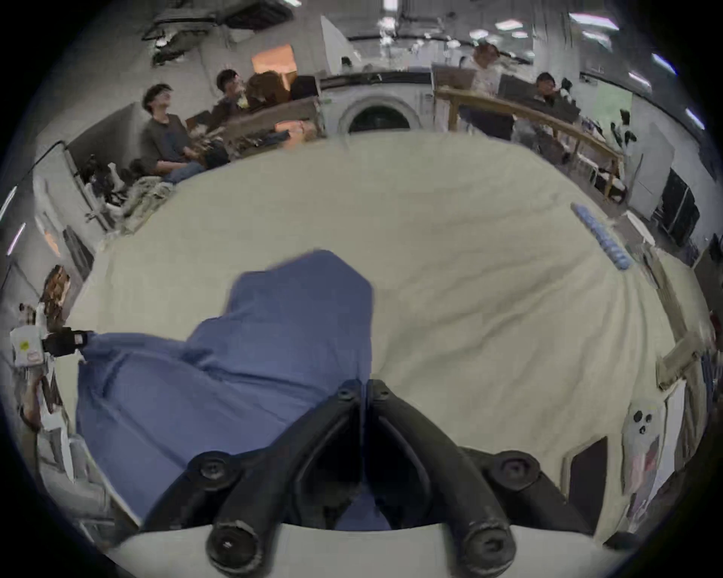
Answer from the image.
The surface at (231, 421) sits 14.4cm from the camera.
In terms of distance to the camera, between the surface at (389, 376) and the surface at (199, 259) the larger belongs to the surface at (199, 259).
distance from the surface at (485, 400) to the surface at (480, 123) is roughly 215.8cm
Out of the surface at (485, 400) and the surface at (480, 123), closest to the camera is the surface at (485, 400).
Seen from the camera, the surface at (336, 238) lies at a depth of 28.1cm.
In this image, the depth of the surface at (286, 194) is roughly 38.9cm.
